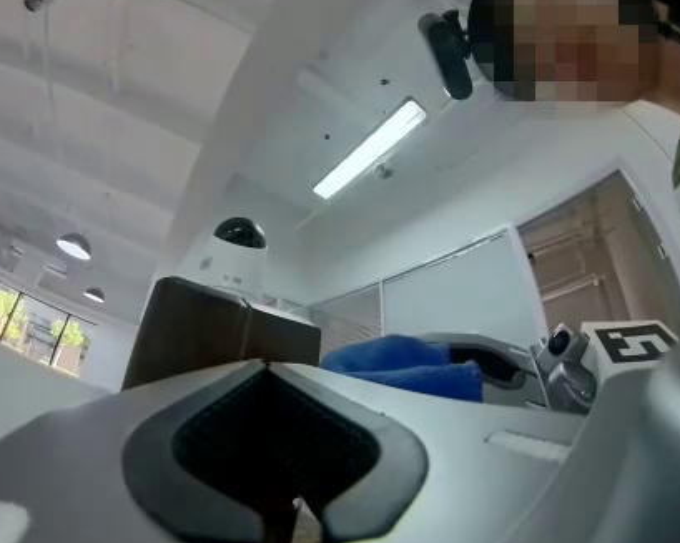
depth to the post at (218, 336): 0.5 ft
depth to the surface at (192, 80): 5.6 ft
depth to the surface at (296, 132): 8.4 ft
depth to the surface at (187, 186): 3.8 ft
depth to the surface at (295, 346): 0.7 ft
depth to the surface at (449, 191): 8.5 ft
